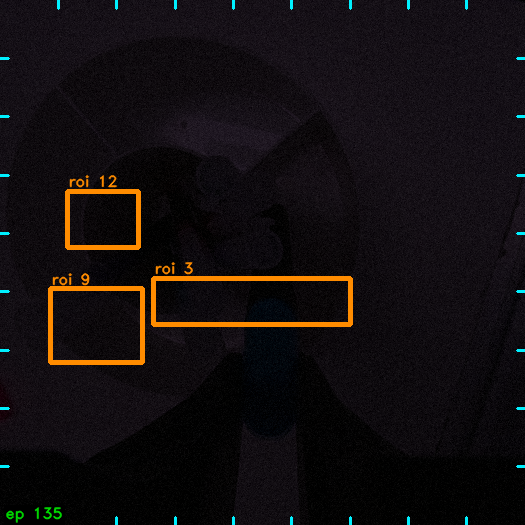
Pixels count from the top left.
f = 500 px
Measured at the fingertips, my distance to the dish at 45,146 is 145 mm.
